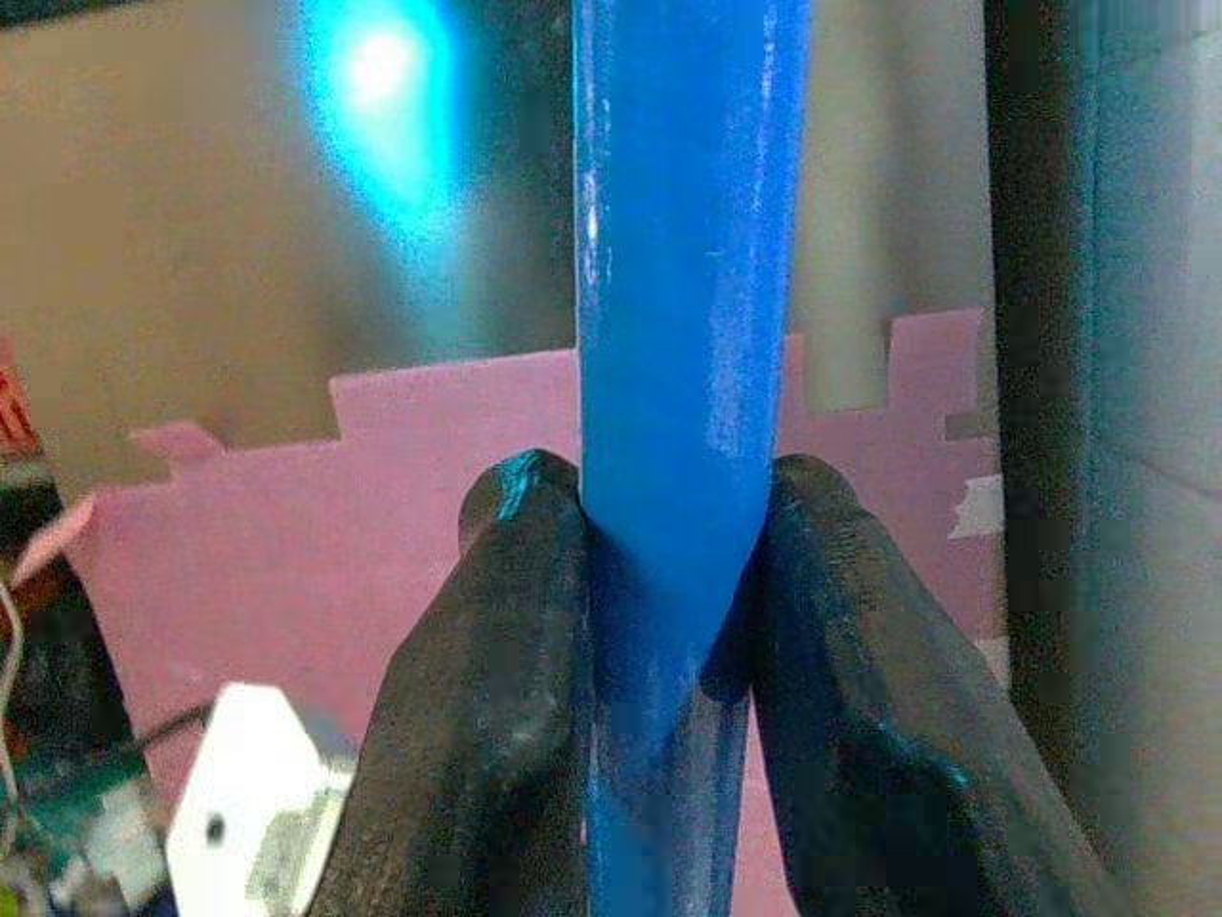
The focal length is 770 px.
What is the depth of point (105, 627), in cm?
46.3
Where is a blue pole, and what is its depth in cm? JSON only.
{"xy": [690, 85], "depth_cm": 6.6}
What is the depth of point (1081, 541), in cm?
50.2
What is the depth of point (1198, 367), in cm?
38.9
